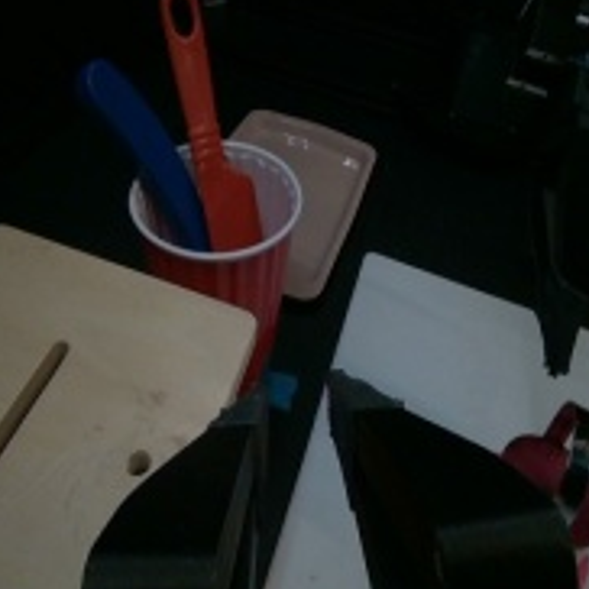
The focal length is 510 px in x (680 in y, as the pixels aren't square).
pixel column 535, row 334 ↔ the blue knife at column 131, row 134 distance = 32 cm
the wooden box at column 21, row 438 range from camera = 18 cm
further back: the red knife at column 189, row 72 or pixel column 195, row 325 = the red knife at column 189, row 72
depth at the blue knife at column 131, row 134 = 27 cm
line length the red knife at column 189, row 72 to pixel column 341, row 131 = 31 cm
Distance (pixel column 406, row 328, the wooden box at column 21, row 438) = 28 cm
